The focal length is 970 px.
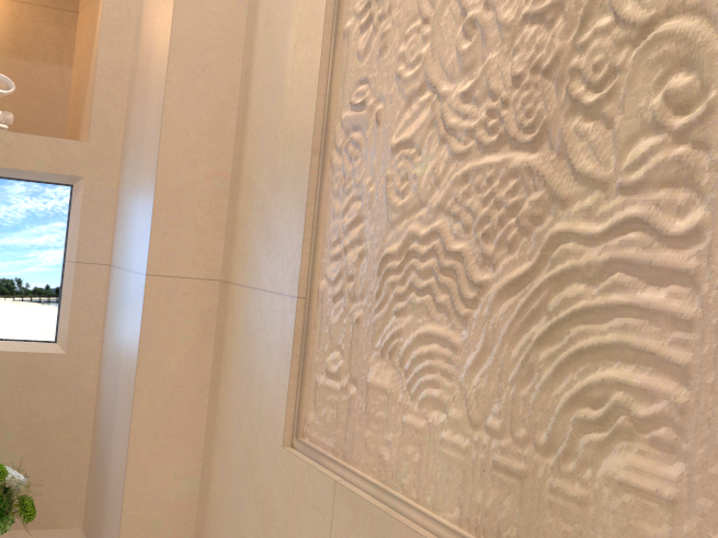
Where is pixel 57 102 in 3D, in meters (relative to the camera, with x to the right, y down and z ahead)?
(-0.78, -0.43, 2.52)

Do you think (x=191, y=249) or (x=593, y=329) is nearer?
(x=593, y=329)

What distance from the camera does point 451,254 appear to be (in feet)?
3.90

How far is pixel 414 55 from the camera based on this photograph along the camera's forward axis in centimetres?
132

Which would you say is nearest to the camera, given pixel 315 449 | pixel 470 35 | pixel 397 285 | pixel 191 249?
pixel 470 35

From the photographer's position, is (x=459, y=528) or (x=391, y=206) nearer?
(x=459, y=528)

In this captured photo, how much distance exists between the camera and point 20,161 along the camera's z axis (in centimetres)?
213

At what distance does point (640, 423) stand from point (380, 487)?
1.63 feet

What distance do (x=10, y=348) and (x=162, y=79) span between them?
28.0 inches

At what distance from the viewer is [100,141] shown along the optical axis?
7.22 ft

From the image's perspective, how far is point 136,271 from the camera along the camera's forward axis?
1.97 meters

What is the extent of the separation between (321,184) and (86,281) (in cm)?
87

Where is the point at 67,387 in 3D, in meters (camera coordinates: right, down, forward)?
(-0.66, 0.27, 2.20)

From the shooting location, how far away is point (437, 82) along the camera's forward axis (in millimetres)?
1261

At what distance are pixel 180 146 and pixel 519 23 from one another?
967 mm

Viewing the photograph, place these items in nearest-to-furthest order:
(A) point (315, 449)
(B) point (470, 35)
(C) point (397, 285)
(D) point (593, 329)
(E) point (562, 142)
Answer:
(D) point (593, 329), (E) point (562, 142), (B) point (470, 35), (C) point (397, 285), (A) point (315, 449)

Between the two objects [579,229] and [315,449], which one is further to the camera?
[315,449]

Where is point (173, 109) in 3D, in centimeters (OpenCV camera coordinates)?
(-36, -31, 189)

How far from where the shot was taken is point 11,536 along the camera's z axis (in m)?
2.13

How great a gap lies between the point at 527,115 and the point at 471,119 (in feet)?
0.39

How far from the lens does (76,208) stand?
2.19 metres

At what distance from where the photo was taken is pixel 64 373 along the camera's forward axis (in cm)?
220

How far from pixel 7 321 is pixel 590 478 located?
159 centimetres
